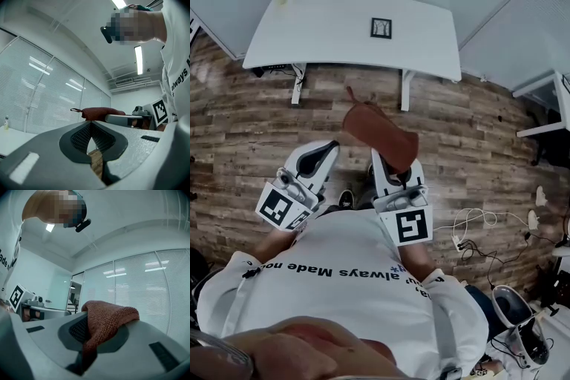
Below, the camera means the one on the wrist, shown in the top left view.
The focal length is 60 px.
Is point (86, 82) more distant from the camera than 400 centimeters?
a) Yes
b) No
b)
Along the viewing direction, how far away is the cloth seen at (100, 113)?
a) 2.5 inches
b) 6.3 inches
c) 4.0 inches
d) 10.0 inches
b)
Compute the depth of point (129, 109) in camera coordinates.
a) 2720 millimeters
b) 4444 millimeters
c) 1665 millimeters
a)
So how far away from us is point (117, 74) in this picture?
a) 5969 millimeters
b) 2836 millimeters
b)
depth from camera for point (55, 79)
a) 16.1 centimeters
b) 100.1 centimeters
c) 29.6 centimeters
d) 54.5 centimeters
b)
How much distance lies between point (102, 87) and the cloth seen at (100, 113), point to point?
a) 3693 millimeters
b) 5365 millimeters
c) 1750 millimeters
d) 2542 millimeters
d)
